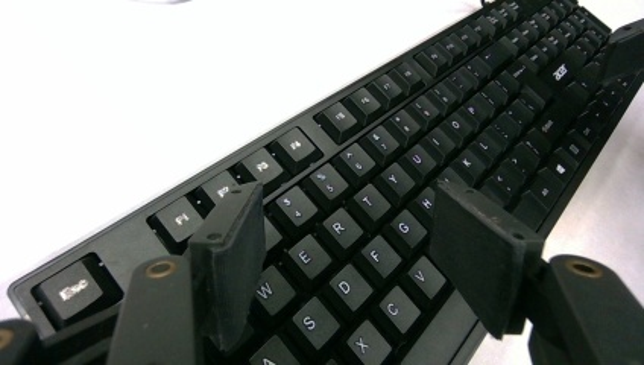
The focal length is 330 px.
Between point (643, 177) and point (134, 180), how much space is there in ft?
1.075

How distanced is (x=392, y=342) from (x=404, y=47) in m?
0.195

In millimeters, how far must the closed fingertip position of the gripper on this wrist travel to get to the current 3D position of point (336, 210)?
27

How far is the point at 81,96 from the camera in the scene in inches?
6.15

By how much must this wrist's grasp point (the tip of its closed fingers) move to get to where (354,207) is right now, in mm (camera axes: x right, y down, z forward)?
(5, 3, 31)

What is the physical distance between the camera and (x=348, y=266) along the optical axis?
13.0 cm

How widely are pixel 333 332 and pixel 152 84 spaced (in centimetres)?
14.8

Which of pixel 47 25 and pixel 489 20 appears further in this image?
pixel 489 20

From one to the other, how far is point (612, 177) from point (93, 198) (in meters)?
0.312

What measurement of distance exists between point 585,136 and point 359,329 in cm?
19.8

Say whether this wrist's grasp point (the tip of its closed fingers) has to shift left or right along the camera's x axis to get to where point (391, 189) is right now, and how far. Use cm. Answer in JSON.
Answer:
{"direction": "right", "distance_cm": 2.2}

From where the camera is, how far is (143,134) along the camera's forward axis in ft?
0.510

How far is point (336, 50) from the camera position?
0.710ft

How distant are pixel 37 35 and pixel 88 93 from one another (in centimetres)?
4.4

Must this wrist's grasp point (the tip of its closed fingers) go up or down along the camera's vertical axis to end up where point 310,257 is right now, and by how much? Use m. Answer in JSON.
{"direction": "down", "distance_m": 0.022}

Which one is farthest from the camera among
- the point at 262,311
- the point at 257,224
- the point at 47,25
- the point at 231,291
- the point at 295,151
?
the point at 47,25

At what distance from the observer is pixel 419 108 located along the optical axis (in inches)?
7.04

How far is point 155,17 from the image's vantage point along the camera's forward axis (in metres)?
0.190

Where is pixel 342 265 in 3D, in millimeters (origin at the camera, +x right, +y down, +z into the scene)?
(8, 34, 134)

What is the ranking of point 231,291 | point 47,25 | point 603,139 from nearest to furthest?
1. point 231,291
2. point 47,25
3. point 603,139

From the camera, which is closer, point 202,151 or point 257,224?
point 257,224

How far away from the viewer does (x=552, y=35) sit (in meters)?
0.255

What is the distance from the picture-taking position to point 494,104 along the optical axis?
0.198 meters

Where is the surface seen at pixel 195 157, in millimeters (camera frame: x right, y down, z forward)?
(-60, -12, 157)

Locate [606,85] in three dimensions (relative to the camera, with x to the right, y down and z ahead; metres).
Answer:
(0.215, -0.073, 0.247)

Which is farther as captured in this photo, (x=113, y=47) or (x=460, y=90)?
(x=460, y=90)

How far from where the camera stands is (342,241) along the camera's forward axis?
0.438 ft
